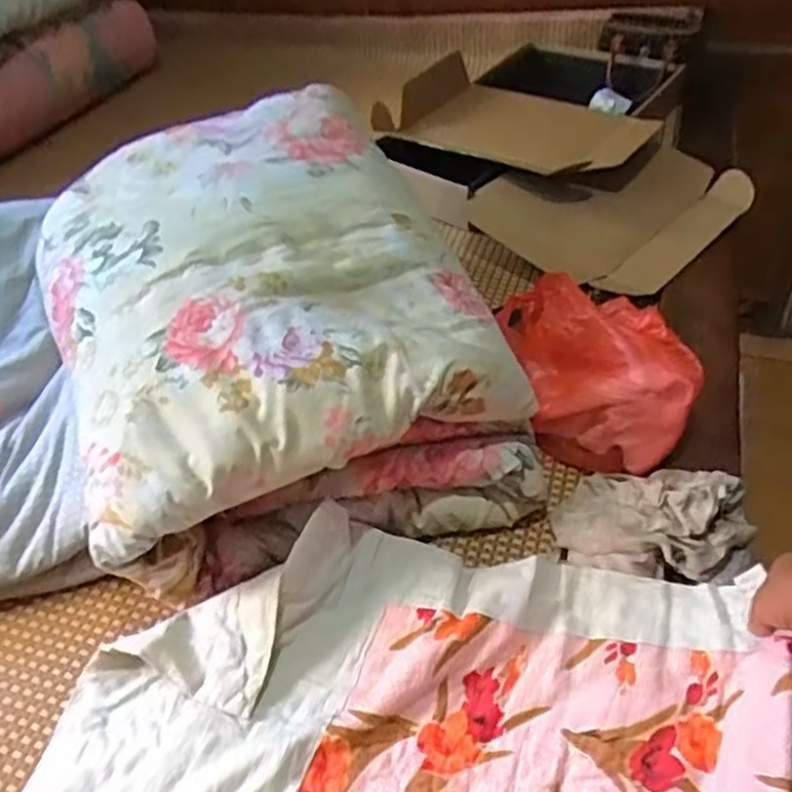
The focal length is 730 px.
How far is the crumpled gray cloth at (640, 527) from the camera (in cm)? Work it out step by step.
Endpoints: (549, 519), (755, 531)
Physical size ≈ 20.3 cm
Size in pixels = √((755 - 549)² + (531 - 519)²) = 206 px
Depth = focal length × physical size / size in pixels = 730 × 20.3 / 206 = 71.9 cm
